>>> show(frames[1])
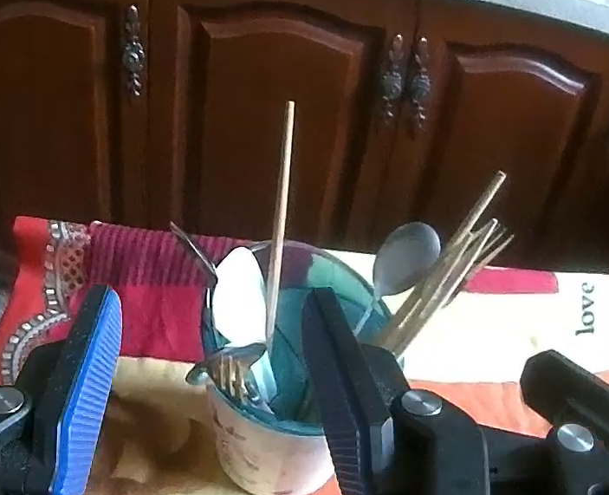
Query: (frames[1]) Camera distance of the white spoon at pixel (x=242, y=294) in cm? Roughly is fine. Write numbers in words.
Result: Thirty-one centimetres
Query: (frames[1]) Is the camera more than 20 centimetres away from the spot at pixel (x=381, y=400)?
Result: No
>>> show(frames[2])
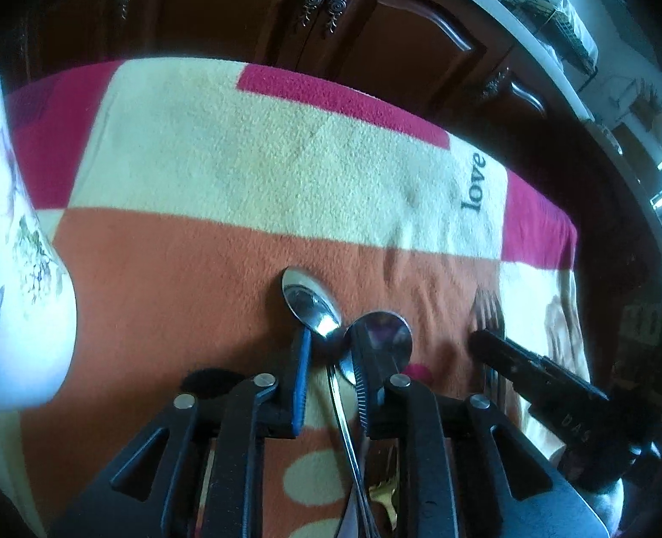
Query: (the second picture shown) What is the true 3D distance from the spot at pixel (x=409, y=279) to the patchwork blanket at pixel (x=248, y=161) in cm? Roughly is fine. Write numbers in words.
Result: Twelve centimetres
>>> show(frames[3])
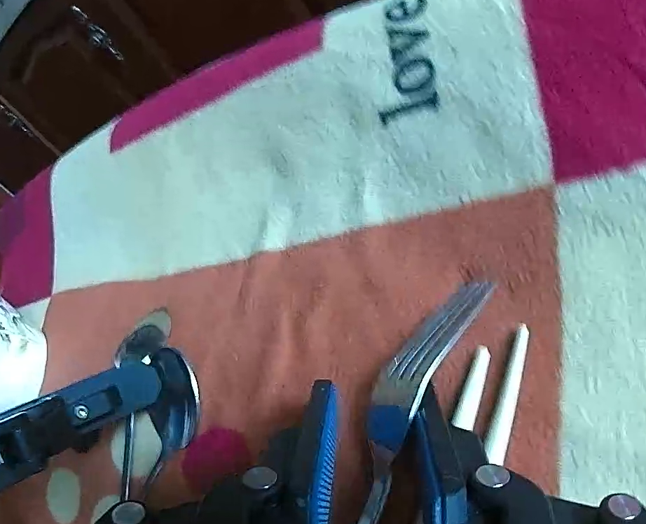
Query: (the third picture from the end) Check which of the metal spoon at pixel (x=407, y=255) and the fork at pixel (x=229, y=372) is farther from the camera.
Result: The metal spoon
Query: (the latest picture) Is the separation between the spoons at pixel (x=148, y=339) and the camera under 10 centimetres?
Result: No
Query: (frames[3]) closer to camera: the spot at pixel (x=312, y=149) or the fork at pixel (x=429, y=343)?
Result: The fork at pixel (x=429, y=343)
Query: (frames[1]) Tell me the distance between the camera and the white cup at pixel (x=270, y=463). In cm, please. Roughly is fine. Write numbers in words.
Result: Thirty centimetres
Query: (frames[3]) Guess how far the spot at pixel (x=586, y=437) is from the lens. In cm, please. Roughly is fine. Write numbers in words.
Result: Nine centimetres
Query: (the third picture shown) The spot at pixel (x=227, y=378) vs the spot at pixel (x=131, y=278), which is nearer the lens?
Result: The spot at pixel (x=227, y=378)
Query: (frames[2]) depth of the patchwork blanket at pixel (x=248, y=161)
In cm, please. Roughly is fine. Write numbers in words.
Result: Fourteen centimetres
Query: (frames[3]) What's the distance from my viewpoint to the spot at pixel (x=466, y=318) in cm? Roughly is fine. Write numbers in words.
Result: Thirteen centimetres
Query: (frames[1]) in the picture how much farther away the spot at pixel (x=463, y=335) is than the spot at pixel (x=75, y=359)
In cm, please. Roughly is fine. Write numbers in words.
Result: Thirty-eight centimetres
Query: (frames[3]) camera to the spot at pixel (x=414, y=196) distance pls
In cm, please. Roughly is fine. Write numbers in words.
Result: Fifteen centimetres
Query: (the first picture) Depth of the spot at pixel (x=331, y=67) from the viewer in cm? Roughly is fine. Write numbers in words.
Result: Seventy-seven centimetres
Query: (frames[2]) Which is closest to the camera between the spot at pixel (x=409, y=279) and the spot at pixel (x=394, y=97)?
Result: The spot at pixel (x=409, y=279)
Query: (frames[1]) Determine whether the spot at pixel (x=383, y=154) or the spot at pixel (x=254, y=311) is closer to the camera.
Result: The spot at pixel (x=254, y=311)
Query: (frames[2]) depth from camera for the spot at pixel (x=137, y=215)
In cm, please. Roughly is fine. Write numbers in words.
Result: Eleven centimetres
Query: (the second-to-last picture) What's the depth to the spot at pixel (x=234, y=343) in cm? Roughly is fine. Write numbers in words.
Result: Eleven centimetres
